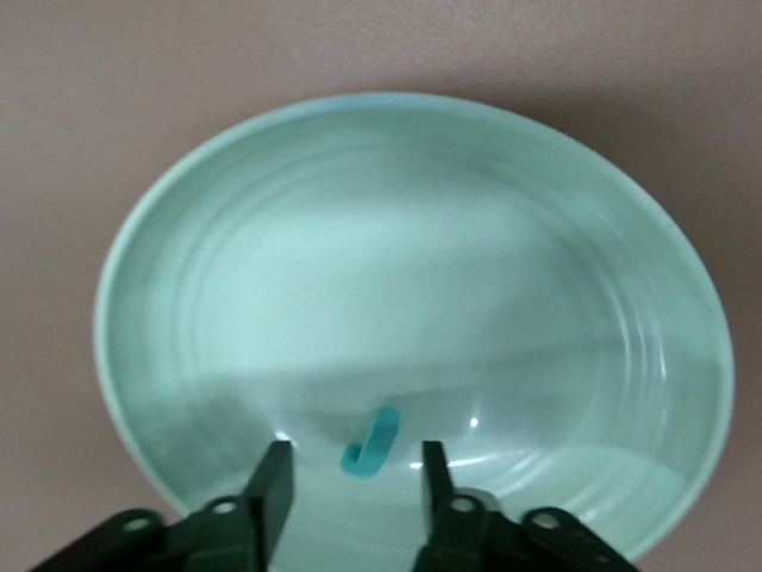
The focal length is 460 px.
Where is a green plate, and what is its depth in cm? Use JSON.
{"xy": [405, 238], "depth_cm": 14.1}
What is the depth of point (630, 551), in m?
0.156
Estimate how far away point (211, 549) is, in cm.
9.2
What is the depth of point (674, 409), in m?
0.140
